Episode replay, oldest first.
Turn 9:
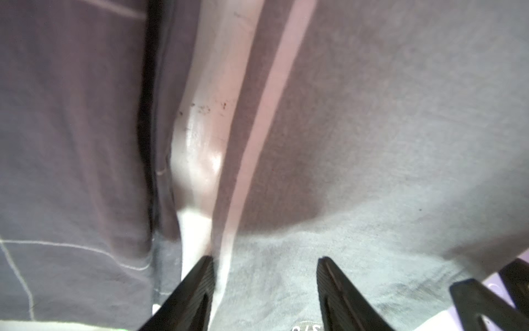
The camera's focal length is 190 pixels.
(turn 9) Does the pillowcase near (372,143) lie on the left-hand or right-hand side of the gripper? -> right
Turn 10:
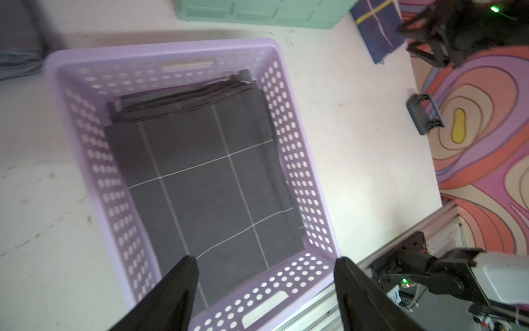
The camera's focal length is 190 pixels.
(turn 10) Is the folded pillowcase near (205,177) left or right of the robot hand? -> left
